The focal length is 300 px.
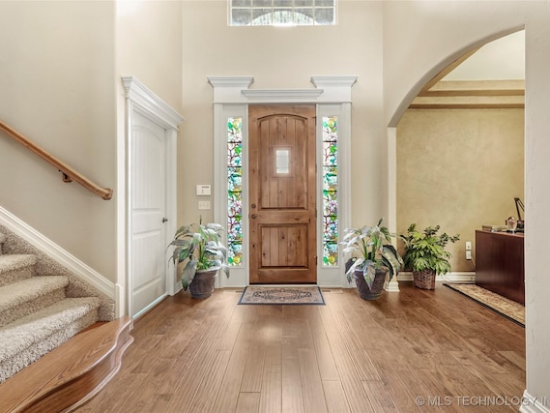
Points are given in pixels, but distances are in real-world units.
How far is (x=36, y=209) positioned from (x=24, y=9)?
5.15 ft

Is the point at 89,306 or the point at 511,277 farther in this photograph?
the point at 511,277

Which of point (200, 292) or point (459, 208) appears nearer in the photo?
point (200, 292)

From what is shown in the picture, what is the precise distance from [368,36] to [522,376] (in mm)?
3823

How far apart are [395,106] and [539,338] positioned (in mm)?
2615

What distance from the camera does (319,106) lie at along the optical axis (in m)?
3.82

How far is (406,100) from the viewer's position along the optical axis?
3094mm

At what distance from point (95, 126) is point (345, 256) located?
2987 mm

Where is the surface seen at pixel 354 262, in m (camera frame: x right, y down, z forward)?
(0.94, 0.66, 3.48)

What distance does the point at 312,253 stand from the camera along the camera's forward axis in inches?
151

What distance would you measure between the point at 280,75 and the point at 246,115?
0.68m

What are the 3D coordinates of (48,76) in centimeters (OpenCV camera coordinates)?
(-178, -102, 239)

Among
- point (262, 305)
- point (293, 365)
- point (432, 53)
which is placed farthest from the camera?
point (262, 305)

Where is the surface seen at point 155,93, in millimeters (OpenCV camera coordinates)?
(-1218, -1153, 3059)

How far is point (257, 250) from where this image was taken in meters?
3.87

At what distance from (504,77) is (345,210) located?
2426 mm

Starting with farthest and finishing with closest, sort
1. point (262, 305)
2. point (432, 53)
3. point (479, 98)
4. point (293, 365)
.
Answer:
point (479, 98) → point (262, 305) → point (432, 53) → point (293, 365)

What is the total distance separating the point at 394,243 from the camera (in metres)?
3.59

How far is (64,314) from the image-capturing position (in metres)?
2.03

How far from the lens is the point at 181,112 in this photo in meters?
3.84

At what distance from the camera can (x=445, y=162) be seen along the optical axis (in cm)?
402

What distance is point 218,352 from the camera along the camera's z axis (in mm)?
2098
